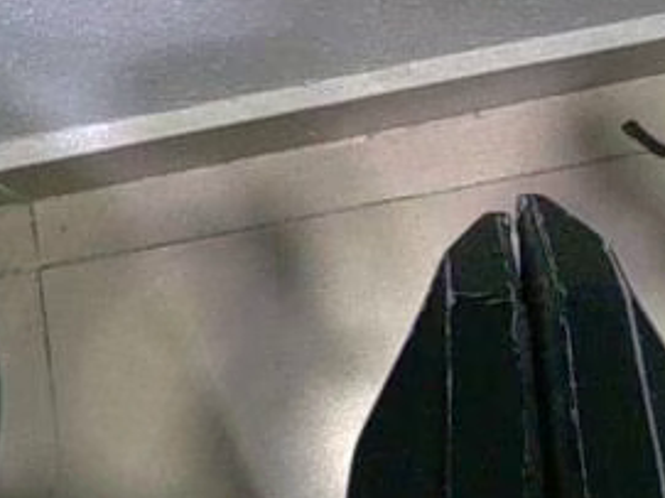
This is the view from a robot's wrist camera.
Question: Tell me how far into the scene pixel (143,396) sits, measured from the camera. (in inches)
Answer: 29.4

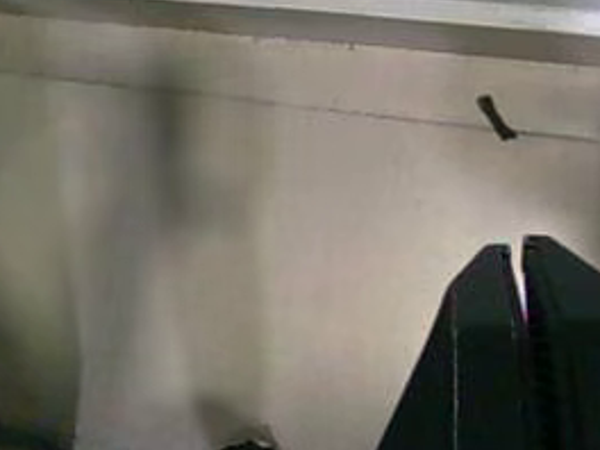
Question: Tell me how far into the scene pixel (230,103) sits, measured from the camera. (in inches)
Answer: 30.3

